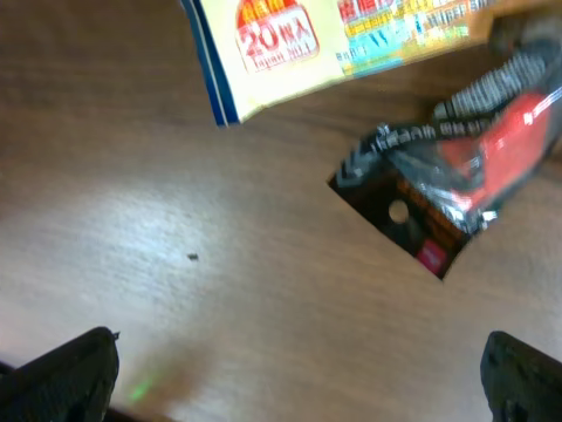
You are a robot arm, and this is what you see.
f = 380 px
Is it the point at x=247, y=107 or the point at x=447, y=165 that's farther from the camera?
The point at x=247, y=107.
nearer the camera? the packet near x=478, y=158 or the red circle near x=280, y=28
The packet.
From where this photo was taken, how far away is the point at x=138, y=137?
25.7 cm.
